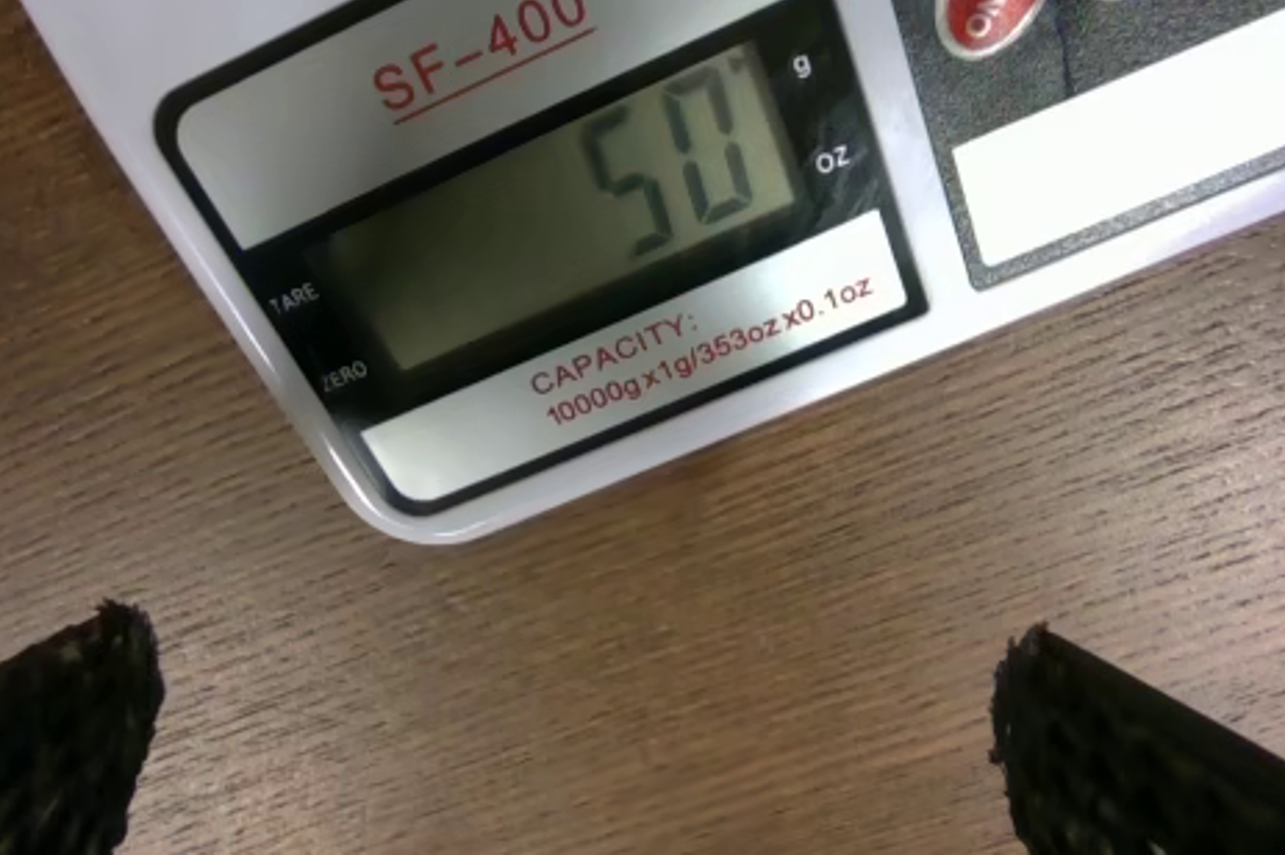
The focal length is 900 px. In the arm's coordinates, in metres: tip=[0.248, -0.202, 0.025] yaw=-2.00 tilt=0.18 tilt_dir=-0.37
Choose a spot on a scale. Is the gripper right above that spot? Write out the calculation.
Scale: pixel (611, 142)
Where the gripper would land: (589, 525)
Error right in the picture ≈ 0.002 m
Error up in the picture ≈ 0.055 m
Picture right, in the arm's axes = (cos(yaw), sin(yaw)) = (cos(-2.00), sin(-2.00)) = (-0.416, -0.909)
Picture up, in the arm's axes = (-sin(yaw), cos(yaw)) = (0.909, -0.416)
Move = error right × picture right + error up × picture up = 0.002 × (-0.416, -0.909) + 0.055 × (0.909, -0.416) = (0.049, -0.025) m
Goal = tip + move = (0.248, -0.202) + (0.049, -0.025) = (0.297, -0.227) m
Length of the move = √(0.049² + (-0.025)²) = 0.055 m
Lined up (within 0.02 m)? 0.055 ≥ 0.02, so no
